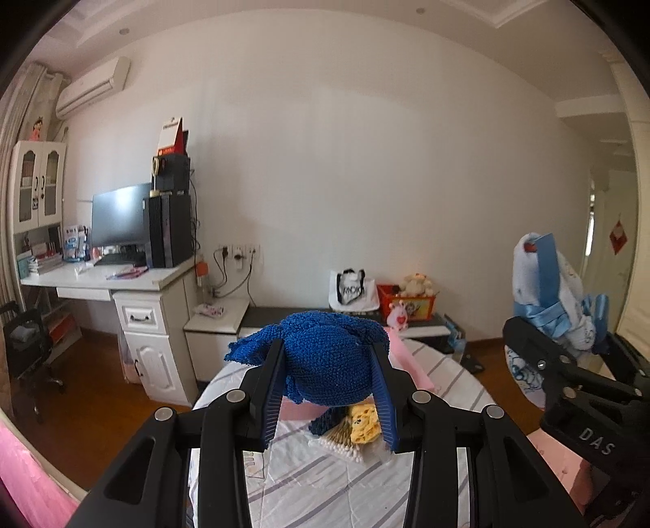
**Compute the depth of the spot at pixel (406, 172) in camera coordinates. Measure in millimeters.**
Maybe 1599 mm.

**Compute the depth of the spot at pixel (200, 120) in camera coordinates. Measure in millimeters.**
Maybe 1321 mm.

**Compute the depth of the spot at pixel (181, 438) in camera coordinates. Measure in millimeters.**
Maybe 61 mm.

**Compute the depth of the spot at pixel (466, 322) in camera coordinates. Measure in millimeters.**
Maybe 2026 mm.

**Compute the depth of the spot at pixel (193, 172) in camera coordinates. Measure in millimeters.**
Maybe 1427 mm.

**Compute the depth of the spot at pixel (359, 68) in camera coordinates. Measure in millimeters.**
Maybe 1321 mm.

